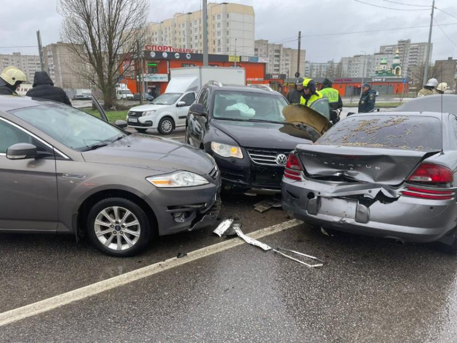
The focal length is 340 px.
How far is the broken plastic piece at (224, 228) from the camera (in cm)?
406.2
